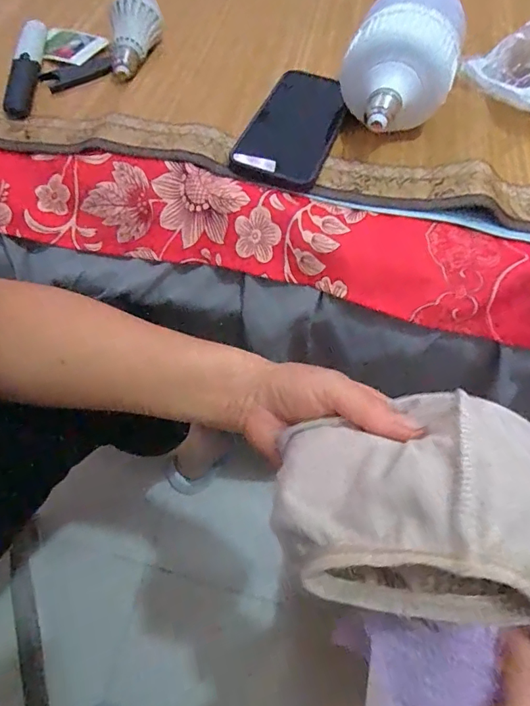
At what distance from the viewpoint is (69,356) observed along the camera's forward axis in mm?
300

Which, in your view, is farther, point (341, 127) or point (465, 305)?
point (341, 127)

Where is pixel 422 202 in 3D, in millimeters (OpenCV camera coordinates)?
(130, -126, 378)

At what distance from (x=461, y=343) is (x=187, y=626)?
568 millimetres

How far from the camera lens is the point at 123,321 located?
318mm

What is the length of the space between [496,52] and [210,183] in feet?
1.07

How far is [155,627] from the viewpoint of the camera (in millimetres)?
668

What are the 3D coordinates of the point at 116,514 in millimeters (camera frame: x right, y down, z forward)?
(-236, 250, 715)

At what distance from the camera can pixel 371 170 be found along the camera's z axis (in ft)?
1.31

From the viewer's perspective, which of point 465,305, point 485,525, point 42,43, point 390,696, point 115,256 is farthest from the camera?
point 42,43

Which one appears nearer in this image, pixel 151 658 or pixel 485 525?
pixel 485 525

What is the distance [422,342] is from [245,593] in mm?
511

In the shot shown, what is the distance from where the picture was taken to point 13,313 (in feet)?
0.99

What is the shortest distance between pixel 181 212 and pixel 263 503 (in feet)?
1.75

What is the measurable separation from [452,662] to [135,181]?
1.275 feet

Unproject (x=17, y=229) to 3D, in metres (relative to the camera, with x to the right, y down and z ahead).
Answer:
(-0.223, -0.111, 0.387)

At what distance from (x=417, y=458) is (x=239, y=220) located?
0.24m

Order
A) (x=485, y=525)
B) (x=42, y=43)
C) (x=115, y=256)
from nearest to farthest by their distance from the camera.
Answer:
1. (x=485, y=525)
2. (x=115, y=256)
3. (x=42, y=43)

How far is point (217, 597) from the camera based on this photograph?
0.70 m

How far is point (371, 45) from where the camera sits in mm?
363

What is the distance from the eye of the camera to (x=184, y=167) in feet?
1.23

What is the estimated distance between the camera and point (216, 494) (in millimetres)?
757
